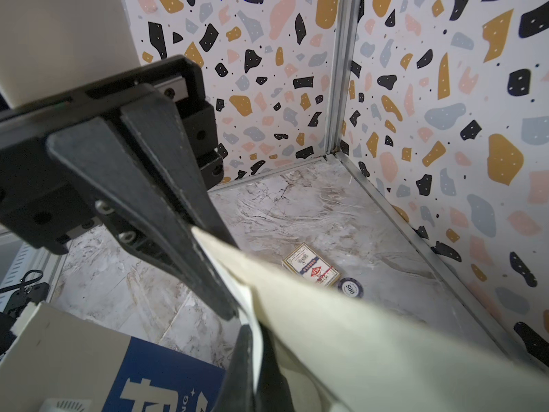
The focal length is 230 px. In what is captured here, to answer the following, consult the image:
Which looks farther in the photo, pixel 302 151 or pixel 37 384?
pixel 302 151

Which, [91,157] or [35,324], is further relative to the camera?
[35,324]

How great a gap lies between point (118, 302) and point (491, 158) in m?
0.634

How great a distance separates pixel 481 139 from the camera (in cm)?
34.6

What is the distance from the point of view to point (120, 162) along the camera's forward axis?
7.2 centimetres

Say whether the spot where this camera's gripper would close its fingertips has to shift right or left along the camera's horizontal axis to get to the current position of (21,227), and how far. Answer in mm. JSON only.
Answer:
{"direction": "left", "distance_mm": 89}

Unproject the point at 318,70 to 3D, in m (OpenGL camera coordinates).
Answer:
(0.104, 0.305, -0.566)

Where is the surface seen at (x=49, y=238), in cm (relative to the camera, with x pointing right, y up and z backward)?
(-9.7, -1.3, -9.0)

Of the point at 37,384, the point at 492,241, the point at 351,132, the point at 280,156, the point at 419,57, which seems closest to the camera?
the point at 37,384

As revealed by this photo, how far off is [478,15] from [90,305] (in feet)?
2.387

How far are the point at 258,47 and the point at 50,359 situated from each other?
557mm

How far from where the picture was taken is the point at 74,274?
452 mm

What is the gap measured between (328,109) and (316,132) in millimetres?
66

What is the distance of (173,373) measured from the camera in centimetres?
21.0

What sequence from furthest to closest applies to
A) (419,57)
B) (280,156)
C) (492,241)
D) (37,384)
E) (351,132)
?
(280,156) > (351,132) > (419,57) > (492,241) > (37,384)

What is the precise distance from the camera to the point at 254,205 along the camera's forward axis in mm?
556

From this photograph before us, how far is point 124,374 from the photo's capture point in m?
0.166

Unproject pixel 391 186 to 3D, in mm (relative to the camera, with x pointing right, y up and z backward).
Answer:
(257, 41, -541)

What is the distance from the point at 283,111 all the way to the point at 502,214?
1.494 feet

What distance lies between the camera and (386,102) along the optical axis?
0.485 metres

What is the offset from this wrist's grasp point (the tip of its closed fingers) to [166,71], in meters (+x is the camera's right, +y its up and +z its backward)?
(-0.044, 0.110, -0.010)

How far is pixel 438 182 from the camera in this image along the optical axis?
0.426 meters

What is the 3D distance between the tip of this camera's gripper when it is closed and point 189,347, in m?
0.333

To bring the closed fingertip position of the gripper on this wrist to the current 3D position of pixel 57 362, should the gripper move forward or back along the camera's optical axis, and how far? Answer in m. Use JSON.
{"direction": "forward", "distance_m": 0.035}

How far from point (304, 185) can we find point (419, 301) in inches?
12.37

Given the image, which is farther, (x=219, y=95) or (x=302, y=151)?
(x=302, y=151)

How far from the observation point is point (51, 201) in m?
0.083
